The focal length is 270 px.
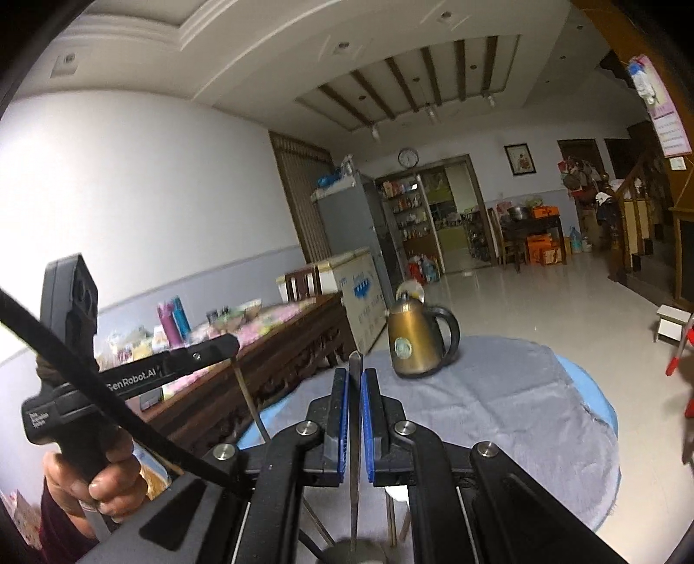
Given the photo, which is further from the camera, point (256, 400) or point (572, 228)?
point (572, 228)

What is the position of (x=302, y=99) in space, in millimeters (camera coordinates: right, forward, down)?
(-546, 2289, -2321)

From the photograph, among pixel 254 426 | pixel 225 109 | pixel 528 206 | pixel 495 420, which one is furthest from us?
pixel 528 206

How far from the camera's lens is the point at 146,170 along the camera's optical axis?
47.79 inches

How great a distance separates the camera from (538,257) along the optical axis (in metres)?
3.375

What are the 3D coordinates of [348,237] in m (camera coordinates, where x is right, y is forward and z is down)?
(-0.043, 3.189, -0.838)

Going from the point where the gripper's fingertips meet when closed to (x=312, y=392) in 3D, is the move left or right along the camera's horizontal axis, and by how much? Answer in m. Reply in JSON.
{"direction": "left", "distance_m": 0.124}

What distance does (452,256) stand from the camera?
15.764 feet

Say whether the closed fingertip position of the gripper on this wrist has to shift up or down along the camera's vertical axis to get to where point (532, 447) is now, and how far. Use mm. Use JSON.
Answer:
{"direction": "down", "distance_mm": 212}

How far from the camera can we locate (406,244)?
15.688 feet

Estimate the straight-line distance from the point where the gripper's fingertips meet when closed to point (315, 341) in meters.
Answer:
0.916

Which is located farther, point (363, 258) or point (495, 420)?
point (363, 258)

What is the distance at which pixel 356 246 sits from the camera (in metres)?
3.181

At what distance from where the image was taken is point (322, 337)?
3.548ft

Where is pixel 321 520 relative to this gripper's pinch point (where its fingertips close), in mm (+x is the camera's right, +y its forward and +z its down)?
(-52, 212, 325)

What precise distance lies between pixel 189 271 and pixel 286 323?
3.667 ft

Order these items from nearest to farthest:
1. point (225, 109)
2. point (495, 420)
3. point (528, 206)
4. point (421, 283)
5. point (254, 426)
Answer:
point (495, 420) → point (254, 426) → point (225, 109) → point (528, 206) → point (421, 283)

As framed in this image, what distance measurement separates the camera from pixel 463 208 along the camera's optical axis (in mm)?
4394

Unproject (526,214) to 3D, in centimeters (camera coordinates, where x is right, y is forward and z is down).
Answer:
(257.3, 314.9, -134.4)

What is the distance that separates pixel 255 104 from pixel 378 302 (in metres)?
2.536

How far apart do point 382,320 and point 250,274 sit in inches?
59.14

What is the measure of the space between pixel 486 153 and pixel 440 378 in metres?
4.587

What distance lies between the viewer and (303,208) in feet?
9.713

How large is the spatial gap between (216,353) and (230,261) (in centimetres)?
195.8

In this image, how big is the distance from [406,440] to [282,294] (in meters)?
2.174

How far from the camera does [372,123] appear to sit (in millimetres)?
3414

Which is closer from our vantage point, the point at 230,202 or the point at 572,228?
the point at 230,202
